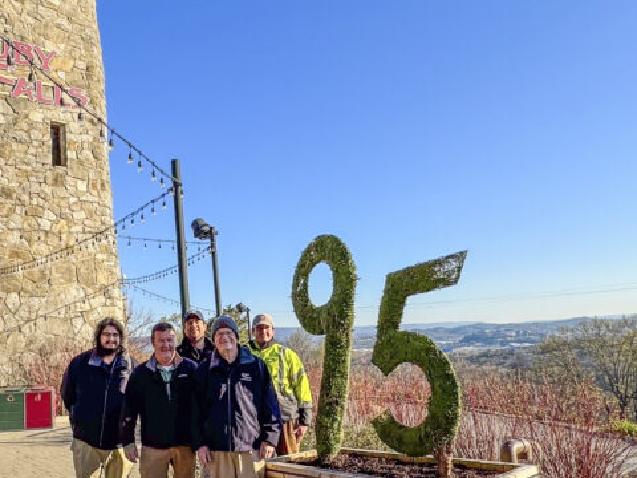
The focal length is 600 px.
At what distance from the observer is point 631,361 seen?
42.3 metres

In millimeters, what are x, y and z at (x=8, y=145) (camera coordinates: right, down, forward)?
(-8533, -2563, 15982)

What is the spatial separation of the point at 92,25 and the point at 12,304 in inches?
358

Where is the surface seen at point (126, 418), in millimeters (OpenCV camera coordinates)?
(-1460, 1369, 4361)

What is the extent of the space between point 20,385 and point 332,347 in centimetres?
1294

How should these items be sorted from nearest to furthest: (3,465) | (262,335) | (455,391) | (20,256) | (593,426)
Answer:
(455,391)
(262,335)
(593,426)
(3,465)
(20,256)

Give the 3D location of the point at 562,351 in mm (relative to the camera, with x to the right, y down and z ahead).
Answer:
(16184, 7629, 41431)

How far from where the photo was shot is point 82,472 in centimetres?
445

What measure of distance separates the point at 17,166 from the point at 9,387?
608 centimetres

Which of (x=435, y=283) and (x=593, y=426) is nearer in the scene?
(x=435, y=283)

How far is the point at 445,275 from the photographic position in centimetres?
416

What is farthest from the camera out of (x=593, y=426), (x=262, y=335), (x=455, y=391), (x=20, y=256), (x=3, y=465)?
(x=20, y=256)

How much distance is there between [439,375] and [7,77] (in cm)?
1638

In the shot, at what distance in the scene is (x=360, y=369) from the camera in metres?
12.1

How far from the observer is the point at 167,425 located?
4.28 m

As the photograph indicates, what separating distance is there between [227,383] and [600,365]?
1771 inches

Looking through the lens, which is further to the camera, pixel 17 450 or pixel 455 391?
pixel 17 450

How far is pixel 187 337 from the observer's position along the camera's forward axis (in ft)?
17.3

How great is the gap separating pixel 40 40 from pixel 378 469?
17.1m

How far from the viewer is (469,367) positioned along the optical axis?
1402 centimetres

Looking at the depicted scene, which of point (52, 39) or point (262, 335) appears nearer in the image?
point (262, 335)

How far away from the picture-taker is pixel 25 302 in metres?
15.7

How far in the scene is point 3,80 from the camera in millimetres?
16155
